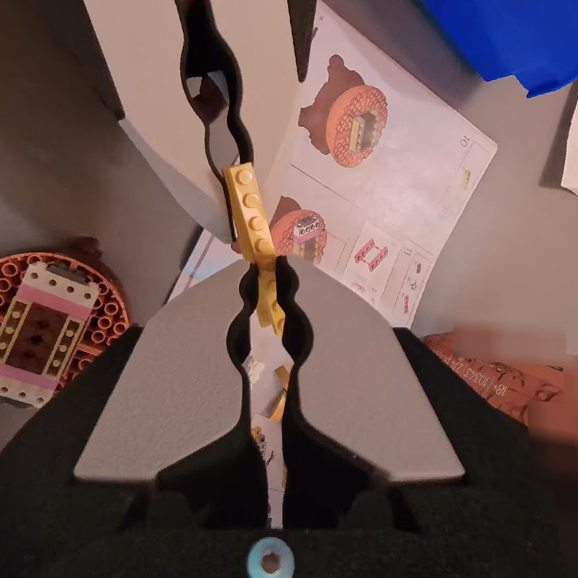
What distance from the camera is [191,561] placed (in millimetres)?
49

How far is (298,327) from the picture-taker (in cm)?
9.8

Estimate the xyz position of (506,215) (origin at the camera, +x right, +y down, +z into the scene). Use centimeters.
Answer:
(17.9, -6.2, 33.2)

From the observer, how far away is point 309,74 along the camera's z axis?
259 mm

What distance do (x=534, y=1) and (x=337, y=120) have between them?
4.69 inches

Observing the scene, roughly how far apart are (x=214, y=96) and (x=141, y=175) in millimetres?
66

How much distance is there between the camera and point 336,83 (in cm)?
26.6

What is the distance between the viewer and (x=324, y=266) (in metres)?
0.28

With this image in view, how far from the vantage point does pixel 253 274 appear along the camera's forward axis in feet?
0.38

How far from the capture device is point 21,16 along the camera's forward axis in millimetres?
205

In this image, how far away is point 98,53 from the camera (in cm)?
11.7

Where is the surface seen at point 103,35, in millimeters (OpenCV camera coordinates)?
(-56, -77, 116)

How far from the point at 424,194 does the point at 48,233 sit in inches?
10.29

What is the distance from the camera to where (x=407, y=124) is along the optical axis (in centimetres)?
28.8

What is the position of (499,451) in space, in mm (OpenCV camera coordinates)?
(36, 28, 69)
